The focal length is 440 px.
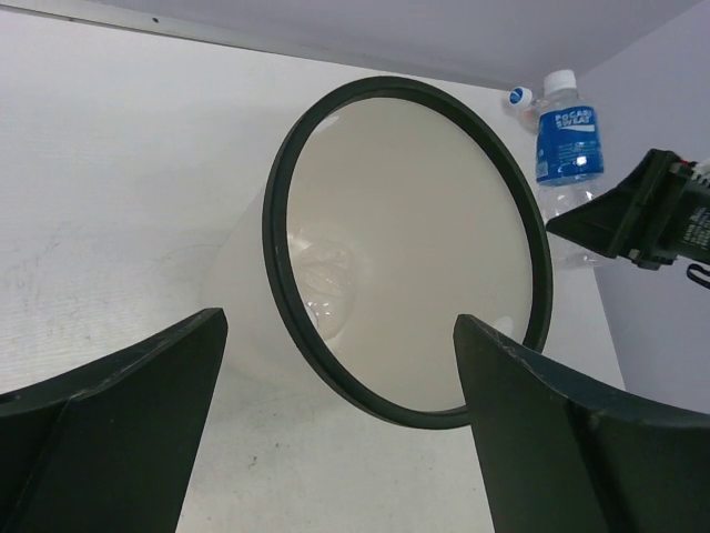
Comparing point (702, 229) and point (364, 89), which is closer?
point (364, 89)

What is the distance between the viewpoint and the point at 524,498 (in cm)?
9.0

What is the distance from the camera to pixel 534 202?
29.5cm

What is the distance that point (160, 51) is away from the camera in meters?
0.444

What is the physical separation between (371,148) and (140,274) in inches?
9.71

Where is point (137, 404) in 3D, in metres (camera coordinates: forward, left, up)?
(0.091, 0.045, -0.028)

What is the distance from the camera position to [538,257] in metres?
0.291

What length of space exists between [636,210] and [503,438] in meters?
0.348

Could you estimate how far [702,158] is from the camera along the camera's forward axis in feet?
2.103

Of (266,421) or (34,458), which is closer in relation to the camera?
(34,458)

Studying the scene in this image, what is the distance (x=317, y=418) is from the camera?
446 millimetres

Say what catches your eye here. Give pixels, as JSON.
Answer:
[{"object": "clear plastic bottle", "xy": [323, 278]}]

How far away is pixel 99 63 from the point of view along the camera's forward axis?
0.411 meters

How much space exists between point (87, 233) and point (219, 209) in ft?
0.393

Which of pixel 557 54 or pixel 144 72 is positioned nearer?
pixel 144 72

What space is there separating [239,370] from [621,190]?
0.382 m

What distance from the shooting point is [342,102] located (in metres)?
0.228

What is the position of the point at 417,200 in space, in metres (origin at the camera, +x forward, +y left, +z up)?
(0.308, -0.046, 0.050)
